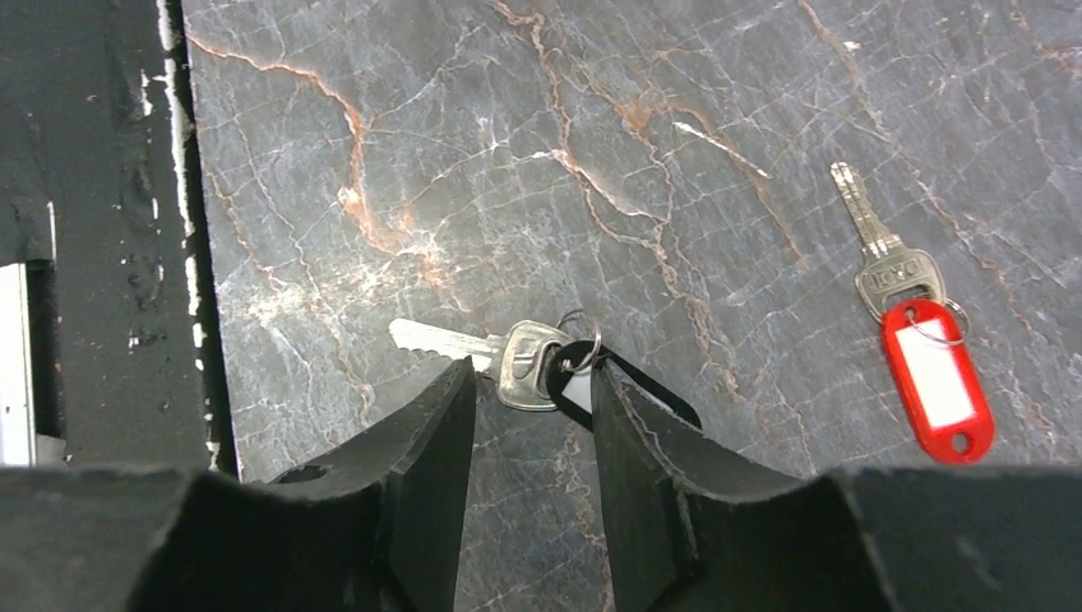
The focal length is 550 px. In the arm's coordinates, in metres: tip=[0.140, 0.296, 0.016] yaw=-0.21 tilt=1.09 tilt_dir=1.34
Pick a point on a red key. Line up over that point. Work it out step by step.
Red key: pixel (933, 370)
Going straight down, the gripper lands at: (531, 372)
Error right in the picture ~ 0.116 m
Error up in the picture ~ 0.000 m
Picture right, in the arm's axes = (cos(yaw), sin(yaw)) = (cos(-0.21), sin(-0.21)) = (0.978, -0.208)
Picture up, in the arm's axes = (-sin(yaw), cos(yaw)) = (0.208, 0.978)
Move = error right * picture right + error up * picture up = 0.116 * (0.978, -0.208) + 0.000 * (0.208, 0.978) = (0.113, -0.024) m
Target = tip + move = (0.140, 0.296) + (0.113, -0.024) = (0.253, 0.272) m
Length of the move = sqrt(0.113**2 + (-0.024)**2) = 0.116 m
Lined up before the move (within 0.02 m)? 0.116 >= 0.02, so no
